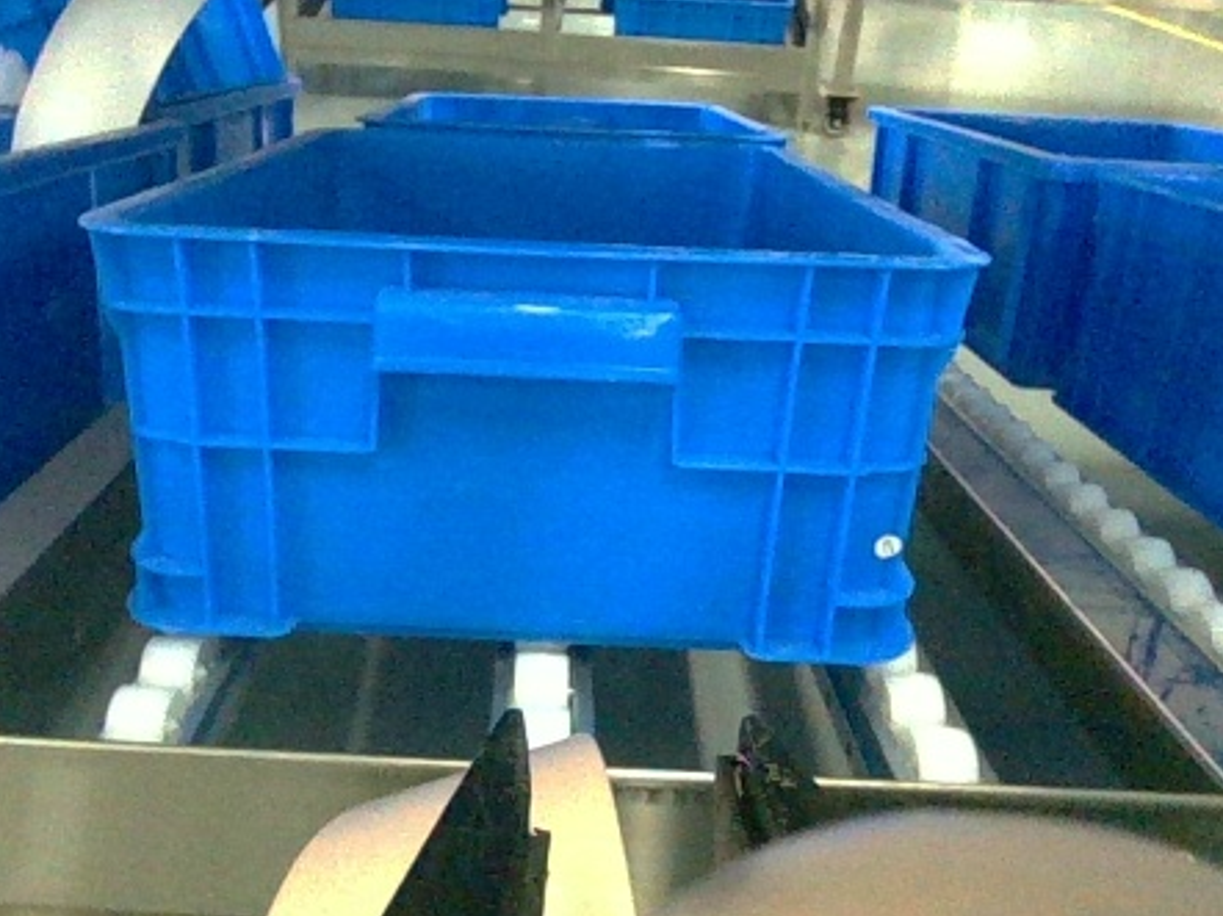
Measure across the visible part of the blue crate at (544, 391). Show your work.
True size ≈ 29.1 cm
Endpoints: (124, 373), (931, 409)
Size in the image = √((931 − 124)² + (409 − 373)²) = 808 px
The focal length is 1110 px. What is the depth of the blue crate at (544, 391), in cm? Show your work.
Distance = focal length × true size / size in the image = 1110 × 29.1 / 808 = 40.0 cm
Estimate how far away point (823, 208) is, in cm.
57.4
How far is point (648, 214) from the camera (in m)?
0.787
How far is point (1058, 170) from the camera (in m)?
0.775
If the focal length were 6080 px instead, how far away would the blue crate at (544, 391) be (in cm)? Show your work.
Distance = focal length × true size / size in the image = 6080 × 29.1 / 808 = 219.0 cm
